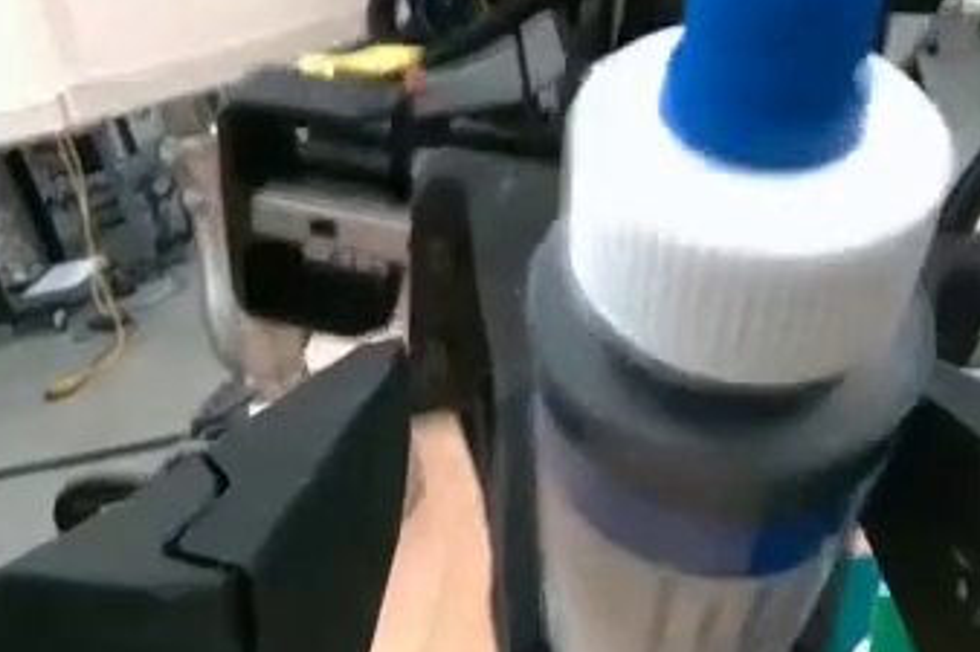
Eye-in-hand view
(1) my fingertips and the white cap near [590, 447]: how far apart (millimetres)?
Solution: 37 millimetres
